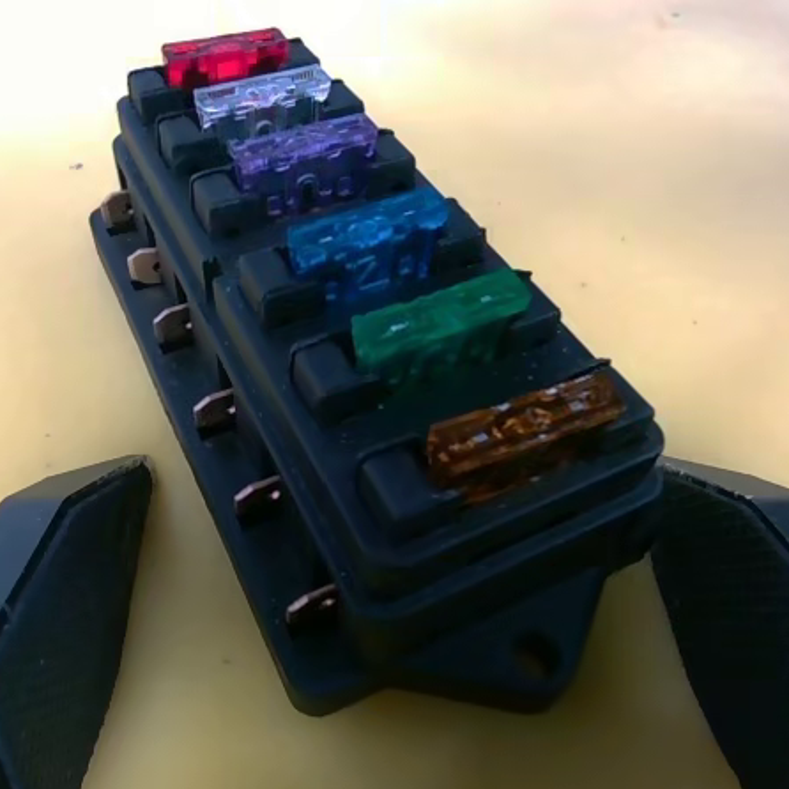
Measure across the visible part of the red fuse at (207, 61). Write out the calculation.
True size ≈ 2.1 cm
Edge pixels: (165, 68), (287, 49)
Size in pixels = √((287 − 165)² + (68 − 49)²) = 123 px
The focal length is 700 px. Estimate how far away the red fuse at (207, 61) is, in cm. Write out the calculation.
Depth = focal length × true size ÷ size in pixels = 700 × 2.1 ÷ 123 = 12.0 cm
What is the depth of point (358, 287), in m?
0.090
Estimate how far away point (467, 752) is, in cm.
8.4
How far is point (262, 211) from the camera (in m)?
0.098
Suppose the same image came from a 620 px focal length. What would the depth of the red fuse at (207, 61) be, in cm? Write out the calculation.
Depth = focal length × true size ÷ size in pixels = 620 × 2.1 ÷ 123 = 10.6 cm
